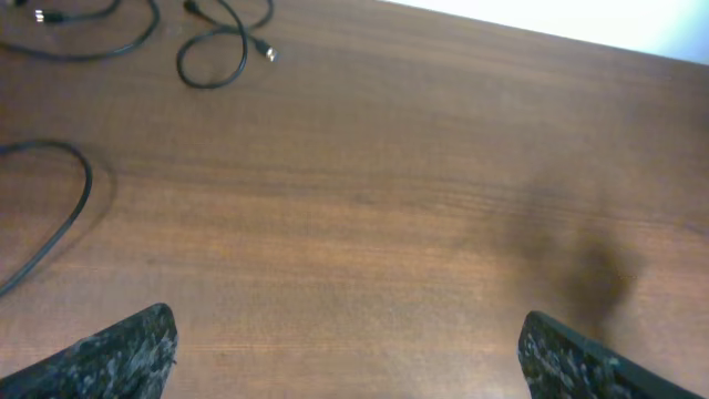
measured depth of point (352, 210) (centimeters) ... 44
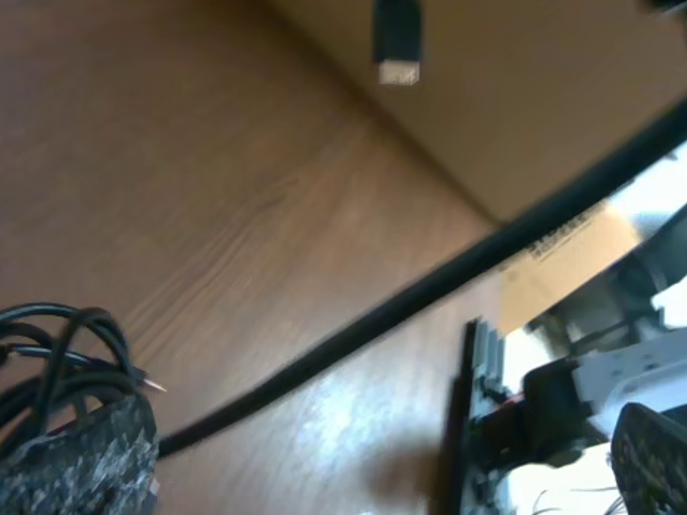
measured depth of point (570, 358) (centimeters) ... 46
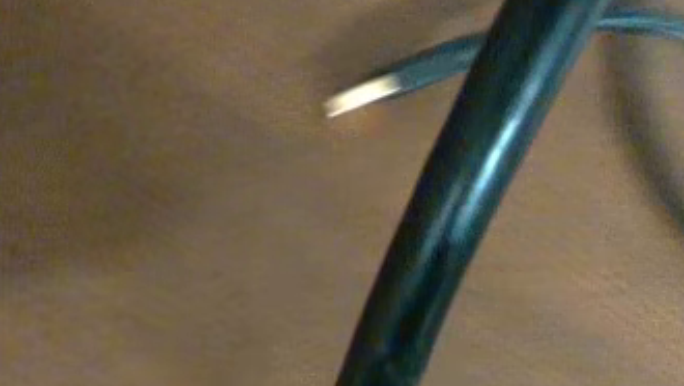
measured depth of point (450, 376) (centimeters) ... 16
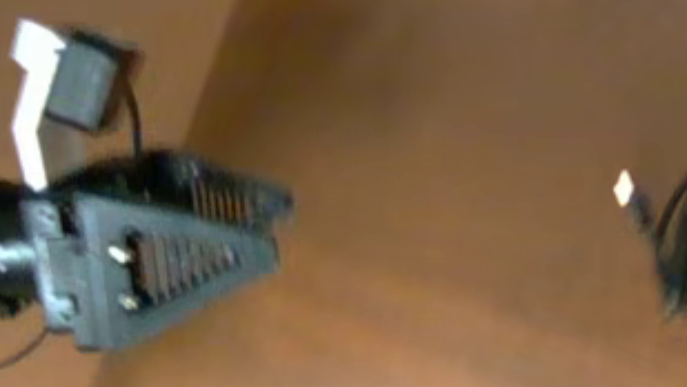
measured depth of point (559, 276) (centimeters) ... 49
